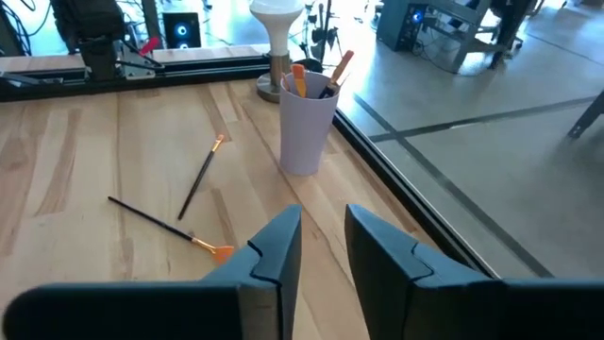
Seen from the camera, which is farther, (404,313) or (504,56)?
(504,56)

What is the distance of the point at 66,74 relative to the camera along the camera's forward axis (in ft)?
1.824

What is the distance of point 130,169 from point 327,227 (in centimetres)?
27.9

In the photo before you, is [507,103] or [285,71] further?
[507,103]

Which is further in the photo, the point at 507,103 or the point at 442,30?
the point at 442,30

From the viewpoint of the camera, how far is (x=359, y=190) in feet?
1.444

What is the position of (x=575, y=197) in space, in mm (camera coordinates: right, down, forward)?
(1610, 179, 1774)

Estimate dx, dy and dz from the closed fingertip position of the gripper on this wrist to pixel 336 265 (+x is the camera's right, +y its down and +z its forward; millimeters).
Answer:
(30, 92, 235)

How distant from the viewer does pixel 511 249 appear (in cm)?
145.1

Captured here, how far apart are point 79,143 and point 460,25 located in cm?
355.9

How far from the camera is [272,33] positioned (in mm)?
530

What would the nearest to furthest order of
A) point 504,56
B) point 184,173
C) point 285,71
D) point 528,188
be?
point 184,173, point 285,71, point 528,188, point 504,56

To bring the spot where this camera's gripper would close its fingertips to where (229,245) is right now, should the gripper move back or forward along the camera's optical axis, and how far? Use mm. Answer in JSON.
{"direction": "forward", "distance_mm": 240}

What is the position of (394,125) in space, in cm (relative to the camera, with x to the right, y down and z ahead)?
(67.3, -30.3, 220.0)

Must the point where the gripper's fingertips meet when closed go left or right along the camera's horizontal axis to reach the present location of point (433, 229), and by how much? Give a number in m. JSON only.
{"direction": "right", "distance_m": 0.157}

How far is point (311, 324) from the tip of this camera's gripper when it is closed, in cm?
22.7

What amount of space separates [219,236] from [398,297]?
319mm

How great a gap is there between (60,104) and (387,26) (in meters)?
3.456

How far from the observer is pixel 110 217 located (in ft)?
1.180

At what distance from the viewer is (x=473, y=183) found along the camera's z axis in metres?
1.789

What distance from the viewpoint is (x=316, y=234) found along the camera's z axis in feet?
1.225

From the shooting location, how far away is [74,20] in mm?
466

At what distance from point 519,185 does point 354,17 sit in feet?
9.734

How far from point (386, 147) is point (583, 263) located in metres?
1.117

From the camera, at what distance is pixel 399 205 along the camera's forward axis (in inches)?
16.75

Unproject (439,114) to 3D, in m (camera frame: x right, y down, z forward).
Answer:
(1.081, -0.409, 2.375)

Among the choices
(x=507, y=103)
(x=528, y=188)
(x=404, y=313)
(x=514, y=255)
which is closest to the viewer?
(x=404, y=313)
